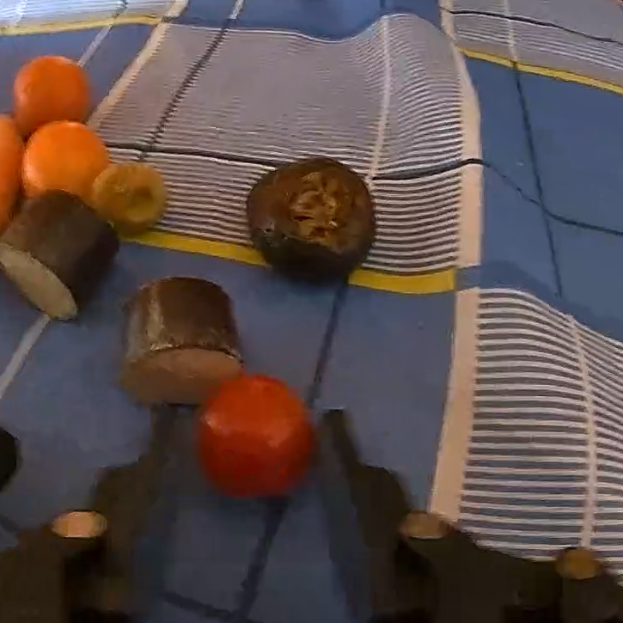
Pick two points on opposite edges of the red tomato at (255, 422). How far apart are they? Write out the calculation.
True size ~ 2.8 cm
Opposite edges: (255, 375), (255, 495)
Size in the image = 495 - 375 = 120 px
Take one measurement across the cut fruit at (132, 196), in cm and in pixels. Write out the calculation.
True size ~ 2.7 cm
Opposite edges: (105, 168), (157, 221)
Size in the image = sqrt((157 - 105)**2 + (221 - 168)**2) = 74 px
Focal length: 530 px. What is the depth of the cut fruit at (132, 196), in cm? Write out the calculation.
Depth = focal length * true size / size in the image = 530 * 2.7 / 74 = 19.3 cm
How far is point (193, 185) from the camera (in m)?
0.203
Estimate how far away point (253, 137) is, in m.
0.216
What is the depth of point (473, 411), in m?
0.132
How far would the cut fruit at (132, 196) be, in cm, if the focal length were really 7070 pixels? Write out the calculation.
Depth = focal length * true size / size in the image = 7070 * 2.7 / 74 = 258.0 cm
